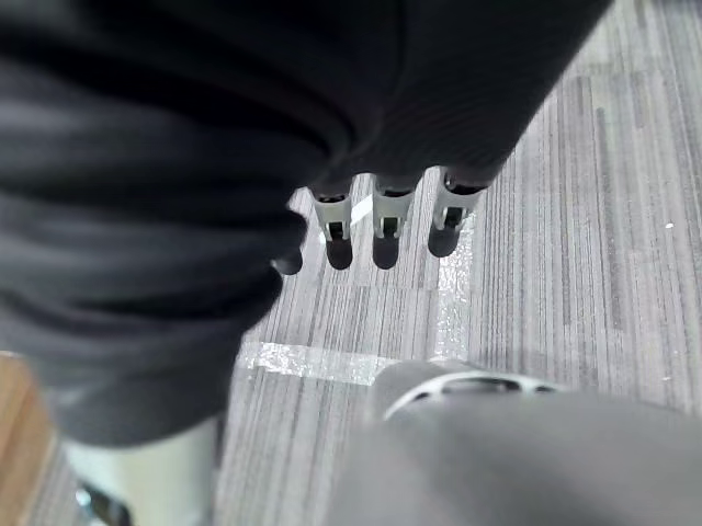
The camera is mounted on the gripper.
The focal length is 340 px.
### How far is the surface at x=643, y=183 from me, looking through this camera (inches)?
22.1 in

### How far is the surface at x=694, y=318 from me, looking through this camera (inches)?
19.7 in

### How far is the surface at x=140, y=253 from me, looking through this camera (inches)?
2.0 in

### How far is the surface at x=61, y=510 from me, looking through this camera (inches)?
28.6 in

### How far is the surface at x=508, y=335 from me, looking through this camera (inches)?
22.1 in

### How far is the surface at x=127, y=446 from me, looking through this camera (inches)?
2.9 in

